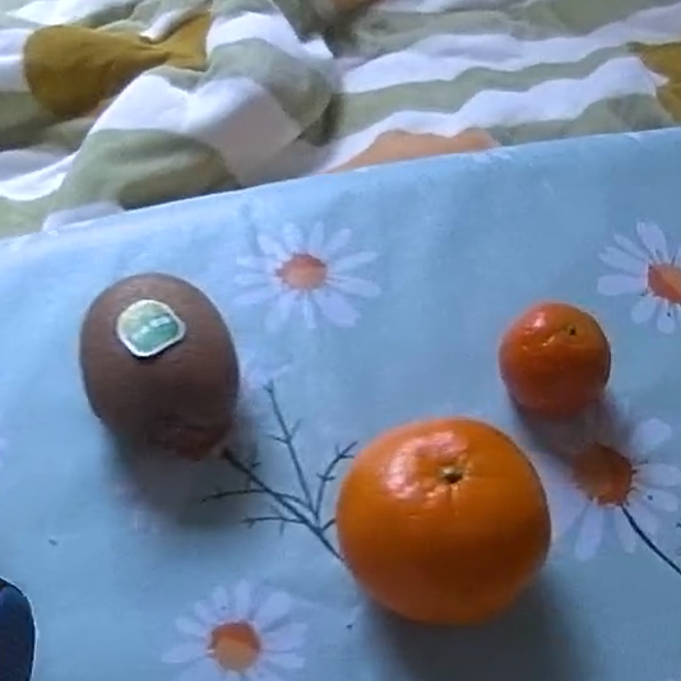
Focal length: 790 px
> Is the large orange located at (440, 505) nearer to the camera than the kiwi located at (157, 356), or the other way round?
the large orange
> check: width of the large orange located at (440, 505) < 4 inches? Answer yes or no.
yes
